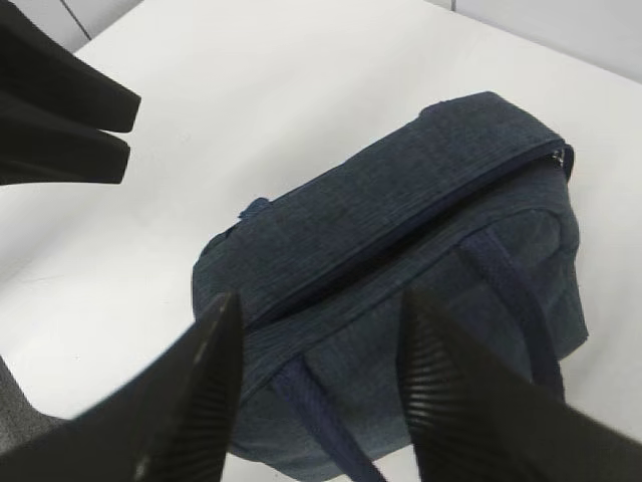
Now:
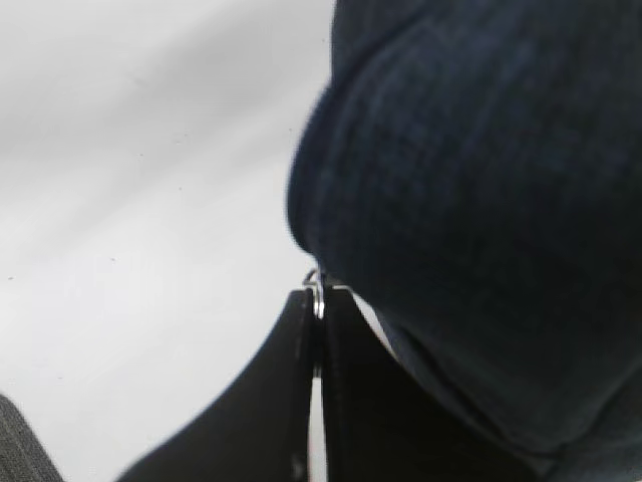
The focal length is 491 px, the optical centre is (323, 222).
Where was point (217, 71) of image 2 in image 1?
[180, 213]
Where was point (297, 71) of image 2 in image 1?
[229, 216]
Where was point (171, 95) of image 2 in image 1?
[151, 231]
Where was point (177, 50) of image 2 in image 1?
[155, 193]
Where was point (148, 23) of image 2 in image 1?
[137, 167]
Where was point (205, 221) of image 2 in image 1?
[168, 327]
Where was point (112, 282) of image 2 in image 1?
[117, 367]
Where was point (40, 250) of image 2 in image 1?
[76, 344]
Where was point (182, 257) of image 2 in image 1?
[155, 351]
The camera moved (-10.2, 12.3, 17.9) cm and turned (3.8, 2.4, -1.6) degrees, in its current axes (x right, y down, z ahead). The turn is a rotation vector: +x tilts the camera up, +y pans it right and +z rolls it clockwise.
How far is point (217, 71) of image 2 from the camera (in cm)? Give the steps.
Same point in image 1: (180, 213)
Lens distortion: small
Corrected for the turn = (180, 213) rotated by (-3.8, -2.4, 1.6) degrees = (157, 241)
Parallax in y = 241 - 71 = 170 px
Pixels from centre = 241 - 222 = 19 px
Depth = (focal length * move down - pixels from centre * move ahead) / parallax = (491 * 12.3 - 19 * 17.9) / 170 = (6039.3 - 340.1) / 170 = 5699.2 / 170 = 33.5 cm
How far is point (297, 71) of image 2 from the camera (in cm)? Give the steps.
Same point in image 1: (229, 216)
Lens distortion: small
Corrected for the turn = (229, 216) rotated by (-3.8, -2.4, 1.6) degrees = (207, 246)
Parallax in y = 246 - 71 = 175 px
Pixels from centre = 246 - 222 = 24 px
Depth = (focal length * move down - pixels from centre * move ahead) / parallax = (491 * 12.3 - 24 * 17.9) / 175 = (6039.3 - 429.6) / 175 = 5609.7 / 175 = 32.1 cm
